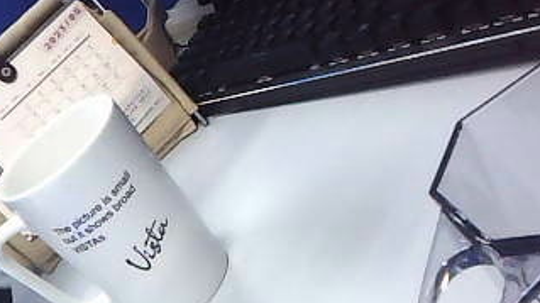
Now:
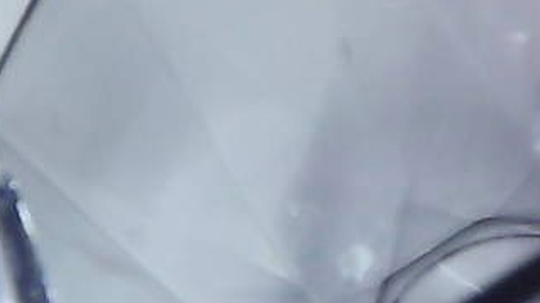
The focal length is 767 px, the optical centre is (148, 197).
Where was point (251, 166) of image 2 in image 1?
hidden
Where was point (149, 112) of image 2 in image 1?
[428, 235]
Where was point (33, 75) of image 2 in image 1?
[333, 218]
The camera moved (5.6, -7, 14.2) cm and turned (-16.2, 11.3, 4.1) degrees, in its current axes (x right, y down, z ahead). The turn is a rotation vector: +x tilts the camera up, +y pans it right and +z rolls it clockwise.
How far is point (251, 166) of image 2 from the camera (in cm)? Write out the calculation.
Match in image 1: hidden, so can't triangulate
Estimated depth ≈ 20.2 cm
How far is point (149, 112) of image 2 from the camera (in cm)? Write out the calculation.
Match in image 1: (428, 235)
Lens distortion: small
With the camera's turn undone = (428, 235) rotated by (16.2, -11.3, -4.1) degrees = (265, 3)
Parallax in x = 265 - 149 = 116 px
Pixels from centre = 265 - 148 = 117 px
Depth = (focal length · move right - pixels from centre · move ahead) / parallax = (767 · 5.6 - 117 · 14.2) / 116 = (4295.2 - 1661.4) / 116 = 2633.8 / 116 = 22.7 cm
